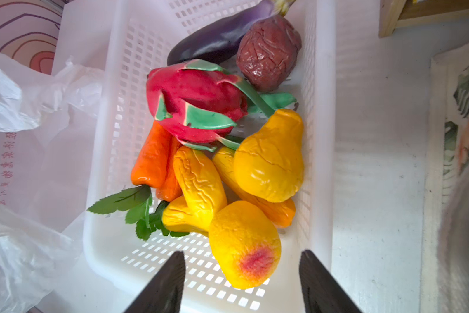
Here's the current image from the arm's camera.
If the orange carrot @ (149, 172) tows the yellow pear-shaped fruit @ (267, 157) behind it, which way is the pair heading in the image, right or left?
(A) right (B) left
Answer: B
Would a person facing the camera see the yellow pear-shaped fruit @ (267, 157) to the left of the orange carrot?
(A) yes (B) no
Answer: A
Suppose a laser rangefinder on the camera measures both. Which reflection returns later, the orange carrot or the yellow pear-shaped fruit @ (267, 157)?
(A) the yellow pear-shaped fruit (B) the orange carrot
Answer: B
